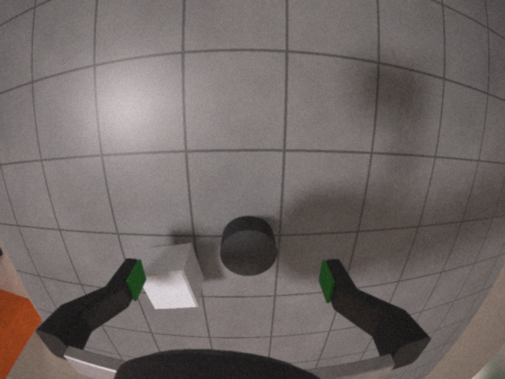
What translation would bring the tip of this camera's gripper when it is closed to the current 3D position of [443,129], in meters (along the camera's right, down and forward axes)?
(0.148, -0.088, 0.011)

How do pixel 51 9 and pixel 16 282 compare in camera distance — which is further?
pixel 16 282

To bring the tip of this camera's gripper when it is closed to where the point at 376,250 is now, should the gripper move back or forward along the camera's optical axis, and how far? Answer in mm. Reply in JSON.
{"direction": "forward", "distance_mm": 45}

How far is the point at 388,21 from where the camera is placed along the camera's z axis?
0.116 m

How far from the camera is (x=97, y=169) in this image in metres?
0.143

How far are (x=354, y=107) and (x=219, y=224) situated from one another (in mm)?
110

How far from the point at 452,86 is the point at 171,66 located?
0.187 m

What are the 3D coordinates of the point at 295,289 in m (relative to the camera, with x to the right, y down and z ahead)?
(0.033, 0.078, 0.185)

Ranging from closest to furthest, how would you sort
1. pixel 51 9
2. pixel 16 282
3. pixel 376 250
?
1. pixel 51 9
2. pixel 376 250
3. pixel 16 282

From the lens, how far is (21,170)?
5.49 inches

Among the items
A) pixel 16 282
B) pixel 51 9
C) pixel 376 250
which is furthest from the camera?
pixel 16 282

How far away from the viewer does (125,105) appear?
0.427ft

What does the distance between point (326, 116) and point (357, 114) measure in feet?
0.067

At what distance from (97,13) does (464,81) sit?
0.826 feet

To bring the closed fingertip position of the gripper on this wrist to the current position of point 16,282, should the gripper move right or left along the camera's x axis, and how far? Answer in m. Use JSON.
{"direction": "left", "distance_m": 1.673}

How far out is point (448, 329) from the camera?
243mm

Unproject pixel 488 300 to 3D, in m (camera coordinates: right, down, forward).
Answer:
(2.253, 1.064, 1.496)

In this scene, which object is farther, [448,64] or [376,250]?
[376,250]

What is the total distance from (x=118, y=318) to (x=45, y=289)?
86mm

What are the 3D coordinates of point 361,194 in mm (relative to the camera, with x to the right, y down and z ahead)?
(72, 3, 158)

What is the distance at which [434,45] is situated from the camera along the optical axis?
0.120 metres

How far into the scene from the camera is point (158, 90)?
0.422 ft

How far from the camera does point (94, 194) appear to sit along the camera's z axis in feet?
0.491

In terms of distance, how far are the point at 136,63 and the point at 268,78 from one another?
76 millimetres

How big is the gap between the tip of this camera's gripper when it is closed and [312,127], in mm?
94

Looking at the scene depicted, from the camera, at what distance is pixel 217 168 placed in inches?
5.80
